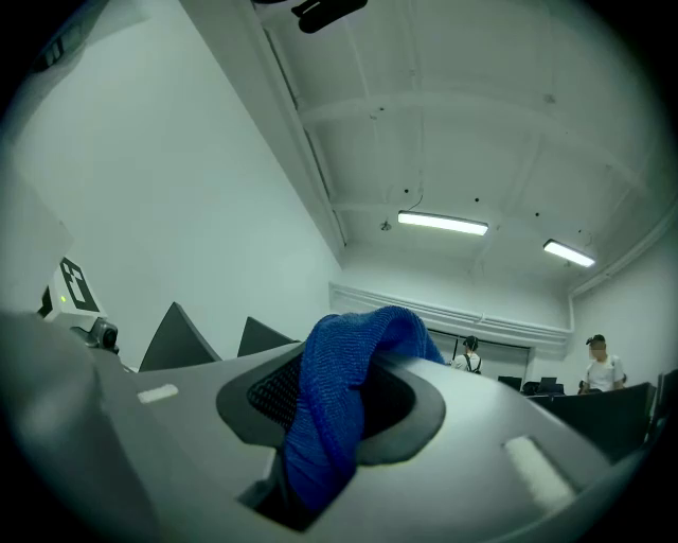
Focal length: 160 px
Comparing pixel (406, 178) and pixel (374, 272), the more distant object is pixel (374, 272).
Along the camera's viewing axis, pixel (440, 233) is 2.55 meters out.
In this image, the depth of pixel (316, 178) is roughly 2.33 meters.
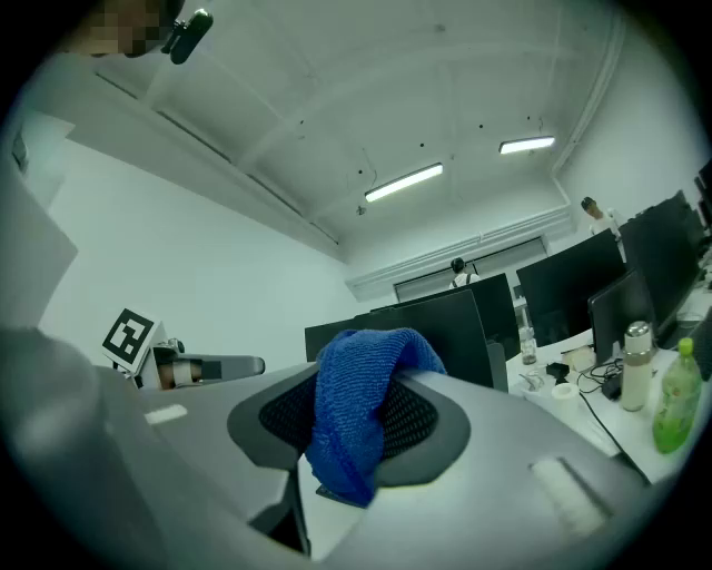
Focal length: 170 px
Comparing the blue cloth located at (362, 419) and pixel (339, 259), the more distant object is pixel (339, 259).
Along the camera's viewing axis, pixel (401, 263) is 3.11 meters out.
In this image, the depth of pixel (442, 212) is roughly 3.09 meters.
